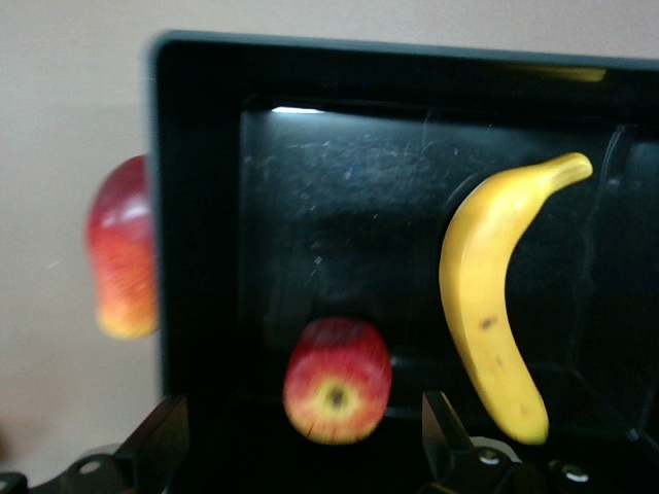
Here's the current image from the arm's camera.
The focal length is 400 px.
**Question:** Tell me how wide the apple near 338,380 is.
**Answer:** 2.4 in

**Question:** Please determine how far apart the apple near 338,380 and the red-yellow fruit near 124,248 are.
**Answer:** 5.5 in

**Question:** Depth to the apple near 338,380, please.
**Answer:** 8.8 in

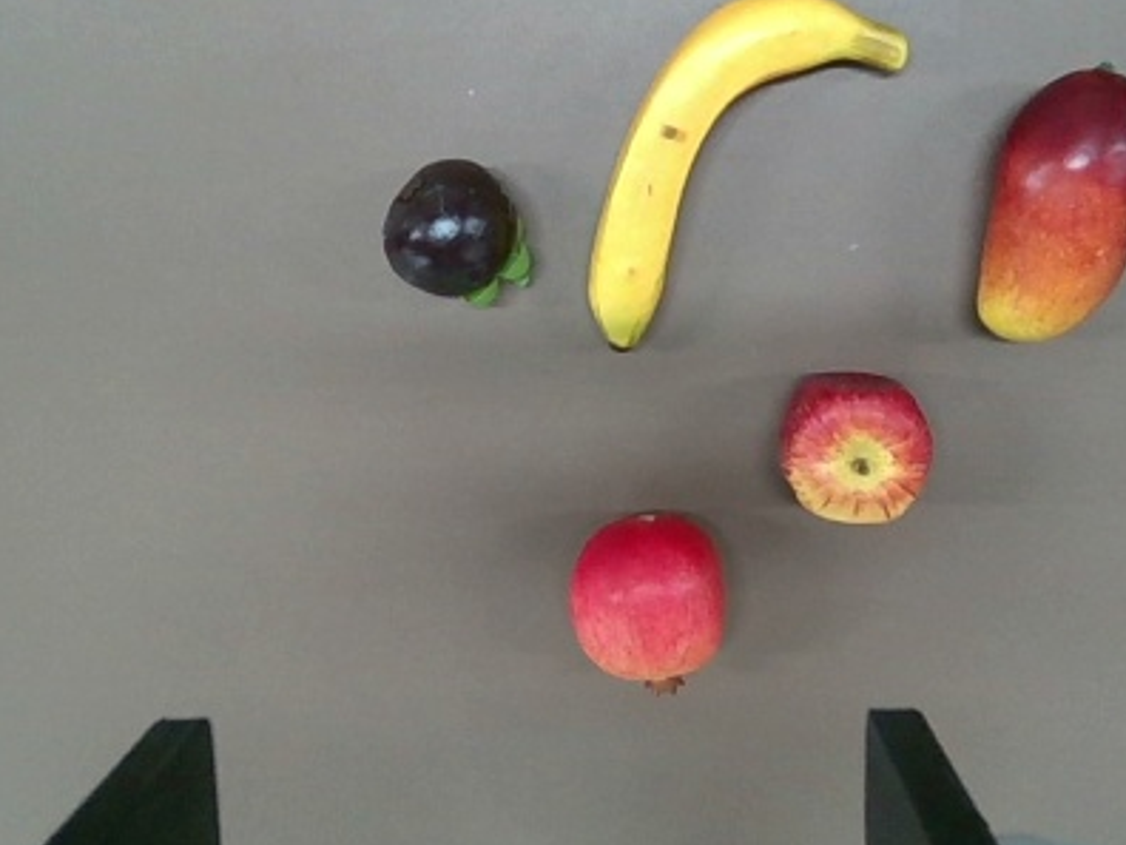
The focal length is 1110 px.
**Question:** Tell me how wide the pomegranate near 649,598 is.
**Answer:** 2.9 in

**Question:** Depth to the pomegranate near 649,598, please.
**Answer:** 19.6 in

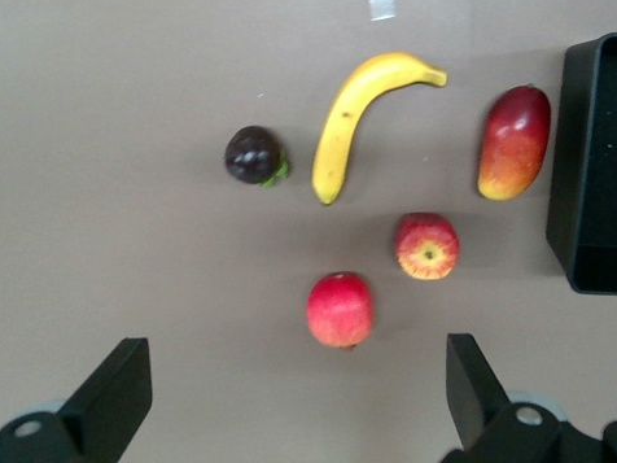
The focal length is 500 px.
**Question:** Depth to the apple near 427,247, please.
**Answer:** 19.9 in

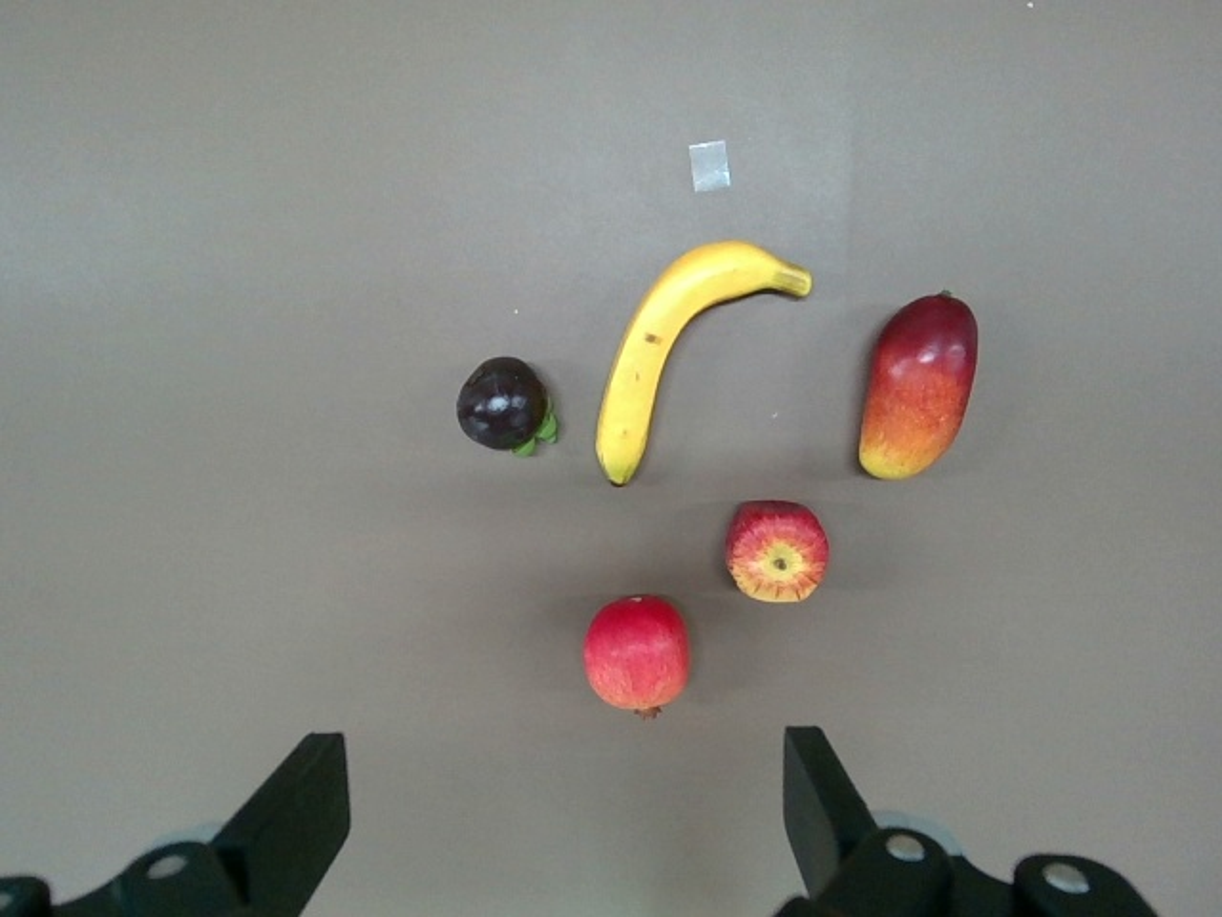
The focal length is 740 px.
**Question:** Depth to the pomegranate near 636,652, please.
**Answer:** 19.5 in

